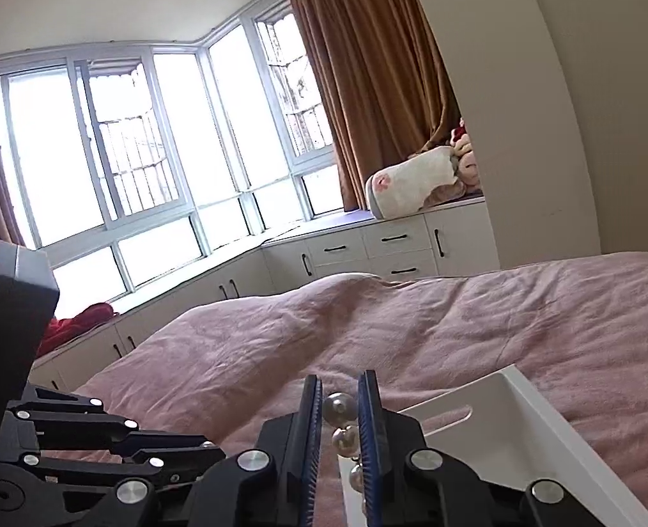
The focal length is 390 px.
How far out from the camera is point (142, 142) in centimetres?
252.0

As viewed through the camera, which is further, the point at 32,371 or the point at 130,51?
the point at 130,51

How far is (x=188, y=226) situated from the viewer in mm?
2770

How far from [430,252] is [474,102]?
30.94 inches

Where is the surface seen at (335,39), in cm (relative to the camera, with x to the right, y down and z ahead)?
(5.4, -136.3, 211.9)

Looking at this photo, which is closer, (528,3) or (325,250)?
(528,3)

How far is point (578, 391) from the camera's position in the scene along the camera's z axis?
0.375 meters

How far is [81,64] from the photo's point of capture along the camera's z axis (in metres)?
2.068

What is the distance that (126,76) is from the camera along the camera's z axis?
245.3 centimetres

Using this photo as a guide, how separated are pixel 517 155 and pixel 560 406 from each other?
0.996m

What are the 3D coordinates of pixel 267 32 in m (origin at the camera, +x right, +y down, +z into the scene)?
(-0.461, -1.821, 2.700)

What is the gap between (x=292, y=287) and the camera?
232.5 cm

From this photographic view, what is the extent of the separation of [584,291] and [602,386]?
10.15 inches

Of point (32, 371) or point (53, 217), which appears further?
point (53, 217)

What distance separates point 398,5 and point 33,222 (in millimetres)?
2412

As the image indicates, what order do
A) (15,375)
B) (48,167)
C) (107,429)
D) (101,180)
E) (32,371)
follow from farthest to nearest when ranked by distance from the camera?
(101,180) > (48,167) > (32,371) > (107,429) > (15,375)

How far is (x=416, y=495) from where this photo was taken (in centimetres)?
6.9

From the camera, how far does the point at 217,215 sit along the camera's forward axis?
297.7 cm

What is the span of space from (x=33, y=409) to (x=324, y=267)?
6.545 ft

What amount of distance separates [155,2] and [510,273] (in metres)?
2.553

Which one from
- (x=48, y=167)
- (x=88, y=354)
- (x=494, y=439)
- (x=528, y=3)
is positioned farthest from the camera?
(x=48, y=167)

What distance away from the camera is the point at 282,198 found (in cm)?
299.1

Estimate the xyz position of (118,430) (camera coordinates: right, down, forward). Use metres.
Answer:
(-0.113, 0.089, 0.178)
